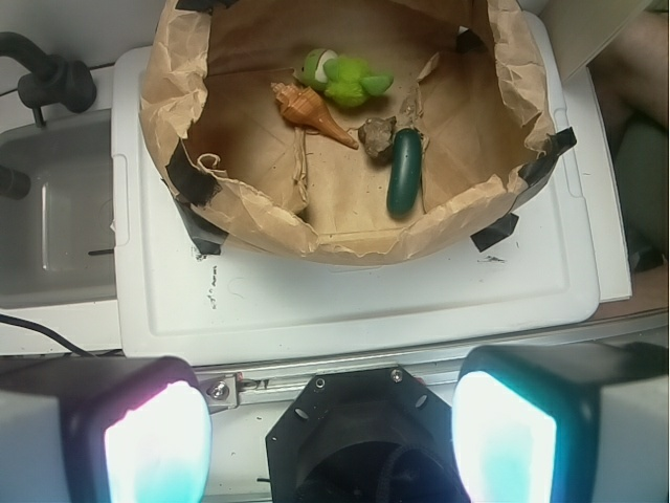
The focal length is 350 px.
<question>What's the depth to point (214,49) (inches)? Leave out the unit.</question>
<answer>11.3</answer>
<question>What's the depth to the grey sink @ (52,210) (inches)? Leave out the unit.</question>
<answer>14.3</answer>
<question>What's the depth to point (248,217) (inches)? Leave out the unit.</question>
<answer>6.9</answer>
<question>What's the depth to point (321,55) (inches)? Leave out the unit.</question>
<answer>10.8</answer>
<question>What's the depth to point (403,209) (inches)? Leave out the unit.</question>
<answer>11.1</answer>
<question>What's the depth to point (389,42) (inches)? Leave out the unit.</question>
<answer>11.9</answer>
<question>Roughly how far is the grey sink @ (52,210) from point (321,55) in the actual scene (inches)? Leave out the unit.</question>
<answer>13.0</answer>
